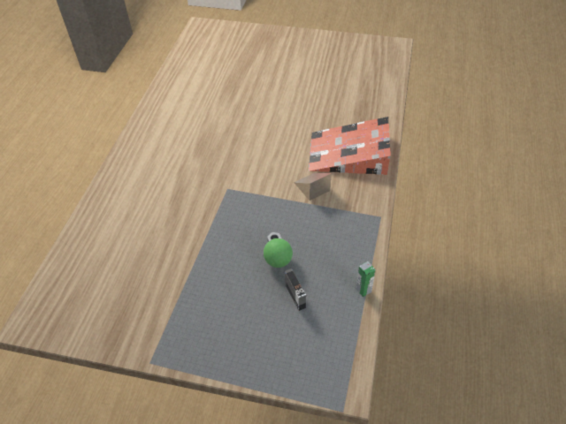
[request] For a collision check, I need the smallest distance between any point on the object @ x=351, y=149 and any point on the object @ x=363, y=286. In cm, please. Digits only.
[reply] 29
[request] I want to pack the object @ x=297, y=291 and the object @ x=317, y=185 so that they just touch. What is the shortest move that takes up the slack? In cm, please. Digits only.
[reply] 21
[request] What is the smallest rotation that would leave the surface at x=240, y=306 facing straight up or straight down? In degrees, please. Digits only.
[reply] 0
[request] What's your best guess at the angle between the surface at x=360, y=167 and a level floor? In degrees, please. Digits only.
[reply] 90
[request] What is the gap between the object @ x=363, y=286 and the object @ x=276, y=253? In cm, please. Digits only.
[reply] 13
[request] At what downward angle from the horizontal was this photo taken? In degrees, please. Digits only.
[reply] 50
